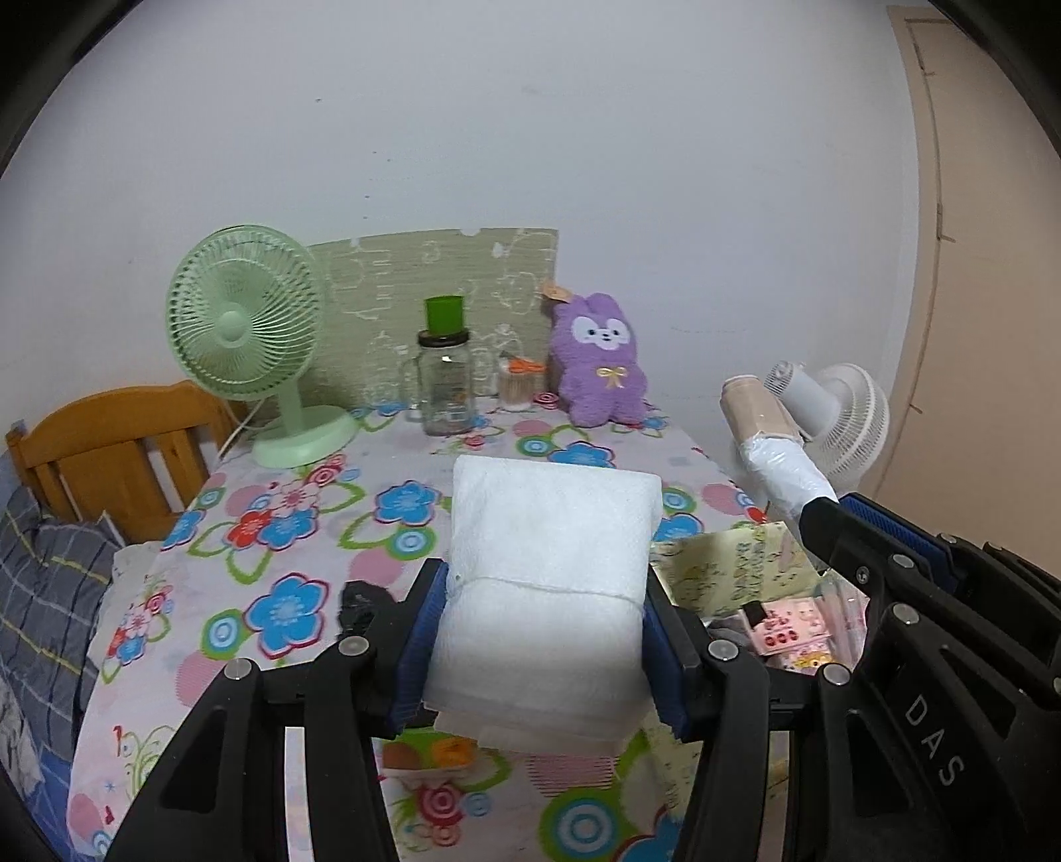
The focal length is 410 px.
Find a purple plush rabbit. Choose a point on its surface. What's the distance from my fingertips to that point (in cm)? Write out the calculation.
Where the fingertips would meet: pixel (533, 570), depth ≈ 13.1 cm
Purple plush rabbit: pixel (601, 362), depth ≈ 57.1 cm
Ahead = object depth - fingertip depth = 57.1 - 13.1 = 44.0 cm
Right of the fingertips ≈ 9.6 cm
Down from the fingertips ≈ -18.1 cm
Distance = √(ahead² + right² + down²) = √(44.0² + 9.6² + (-18.1)²) = 48.5 cm
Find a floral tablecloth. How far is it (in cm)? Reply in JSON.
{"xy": [292, 524], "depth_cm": 38.3}
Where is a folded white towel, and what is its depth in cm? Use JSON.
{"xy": [551, 571], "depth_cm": 9.7}
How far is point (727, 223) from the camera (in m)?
0.60
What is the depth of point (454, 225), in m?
0.54
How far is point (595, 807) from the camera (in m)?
0.17
